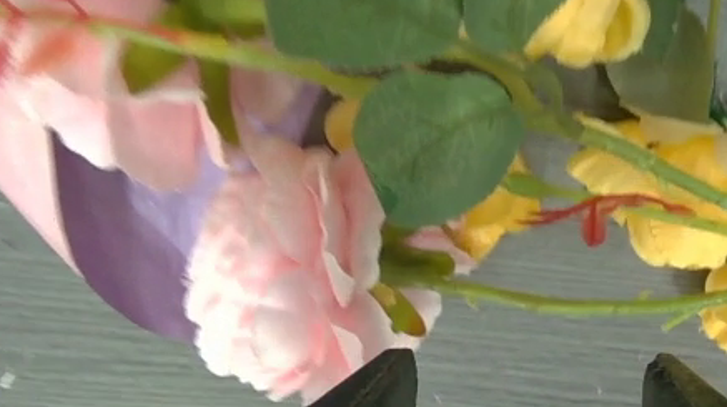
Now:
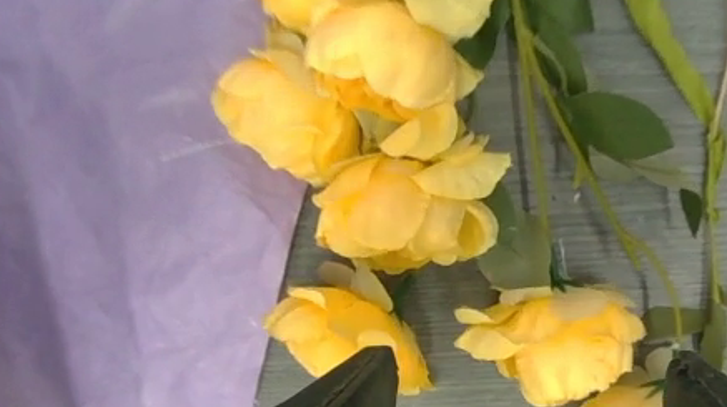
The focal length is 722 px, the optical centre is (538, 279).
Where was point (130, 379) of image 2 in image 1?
hidden
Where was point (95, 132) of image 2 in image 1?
out of view
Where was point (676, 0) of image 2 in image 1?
out of view
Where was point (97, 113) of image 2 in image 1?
out of view
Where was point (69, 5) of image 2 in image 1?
out of view
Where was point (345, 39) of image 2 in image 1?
out of view
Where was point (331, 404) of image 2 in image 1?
on the gripper
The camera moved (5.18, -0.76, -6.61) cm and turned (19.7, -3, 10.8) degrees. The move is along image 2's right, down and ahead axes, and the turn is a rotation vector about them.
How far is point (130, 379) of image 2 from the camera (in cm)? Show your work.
In image 1: hidden, so can't triangulate
Depth by eye ~ 26.6 cm
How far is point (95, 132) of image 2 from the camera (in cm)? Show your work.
In image 1: out of view, so can't triangulate
Depth by eye ~ 25.5 cm
